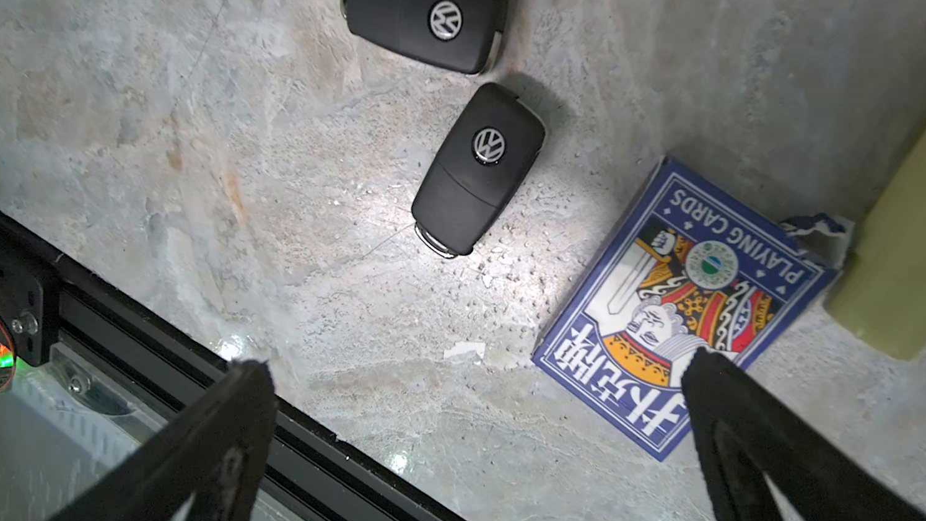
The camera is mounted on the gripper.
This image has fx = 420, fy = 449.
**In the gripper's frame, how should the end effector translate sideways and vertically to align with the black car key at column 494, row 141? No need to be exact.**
In the end effector's frame, pointing the fingers straight at the black car key at column 494, row 141 calls for a shift of 1 centimeter right and 3 centimeters up.

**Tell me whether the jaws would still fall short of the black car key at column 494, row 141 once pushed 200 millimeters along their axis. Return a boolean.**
false

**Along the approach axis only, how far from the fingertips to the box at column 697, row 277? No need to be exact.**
To be level with the box at column 697, row 277, the gripper must still advance 6 centimeters.

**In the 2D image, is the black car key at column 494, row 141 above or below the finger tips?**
The black car key at column 494, row 141 appears above the finger tips in the 2D image.

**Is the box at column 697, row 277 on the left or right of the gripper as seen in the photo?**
The box at column 697, row 277 lies to the gripper's right.

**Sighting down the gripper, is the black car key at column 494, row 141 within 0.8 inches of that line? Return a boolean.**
false

